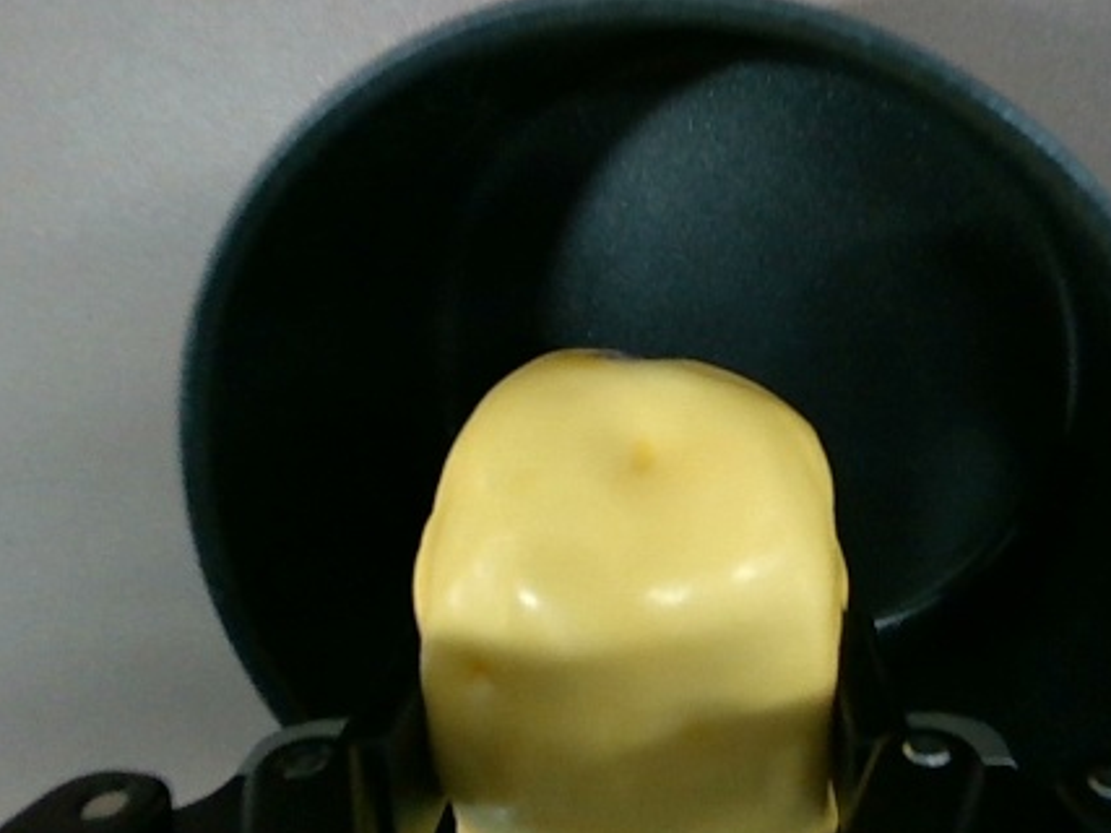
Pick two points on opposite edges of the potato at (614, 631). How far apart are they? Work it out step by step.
Real size ≈ 5.6 cm
Endpoints: (420, 631), (841, 631)
Size in pixels = 841 − 420 = 421 px
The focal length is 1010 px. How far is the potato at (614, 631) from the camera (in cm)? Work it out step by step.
Depth = focal length × real size / size in pixels = 1010 × 5.6 / 421 = 13.4 cm
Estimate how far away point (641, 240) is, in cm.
23.1
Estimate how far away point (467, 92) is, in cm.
18.0
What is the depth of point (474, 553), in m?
0.13
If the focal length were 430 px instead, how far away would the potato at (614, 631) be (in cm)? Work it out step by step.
Depth = focal length × real size / size in pixels = 430 × 5.6 / 421 = 5.7 cm
